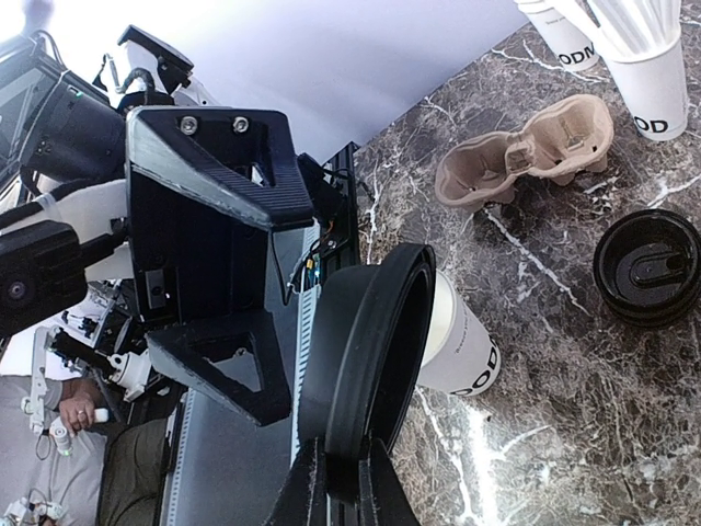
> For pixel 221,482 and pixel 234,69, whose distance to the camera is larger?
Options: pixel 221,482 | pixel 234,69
pixel 234,69
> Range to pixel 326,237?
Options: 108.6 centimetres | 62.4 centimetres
62.4 centimetres
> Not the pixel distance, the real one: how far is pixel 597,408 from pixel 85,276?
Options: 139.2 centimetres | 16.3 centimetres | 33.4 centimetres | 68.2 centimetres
33.4 centimetres
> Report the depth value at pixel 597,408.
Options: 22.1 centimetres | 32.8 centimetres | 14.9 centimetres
22.1 centimetres
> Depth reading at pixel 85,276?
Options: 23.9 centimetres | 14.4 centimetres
14.4 centimetres
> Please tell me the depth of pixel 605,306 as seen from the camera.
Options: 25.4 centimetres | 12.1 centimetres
25.4 centimetres
